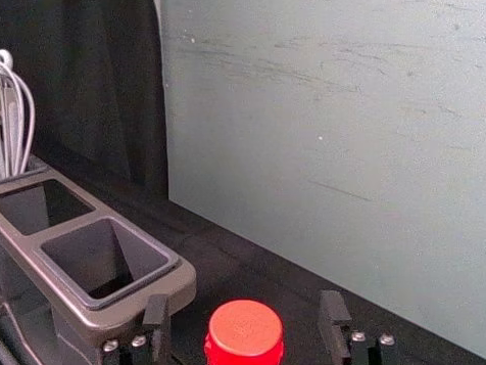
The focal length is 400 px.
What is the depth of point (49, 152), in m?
0.74
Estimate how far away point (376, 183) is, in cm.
68.7
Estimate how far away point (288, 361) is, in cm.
34.5
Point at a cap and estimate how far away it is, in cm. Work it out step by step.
Pixel: (244, 339)
Edges: (203, 345), (284, 343)
Span in pixels = √((284 − 203)² + (345 − 343)²) = 81 px
Real span ≈ 3.2 cm
Distance from the camera = focal length × real span ÷ span in pixels = 400 × 3.2 ÷ 81 = 15.8 cm
